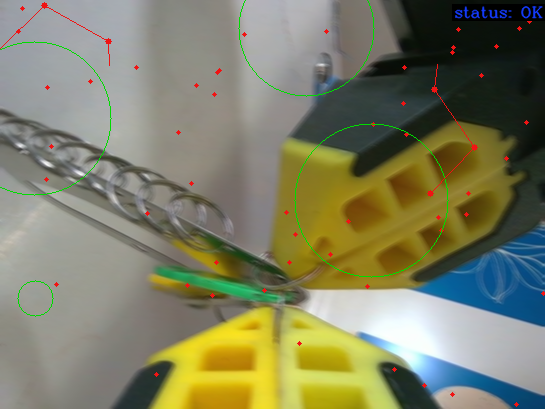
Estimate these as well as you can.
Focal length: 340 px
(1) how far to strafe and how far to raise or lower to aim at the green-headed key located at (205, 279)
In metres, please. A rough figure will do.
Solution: Left by 0.02 m; up by 0.00 m.
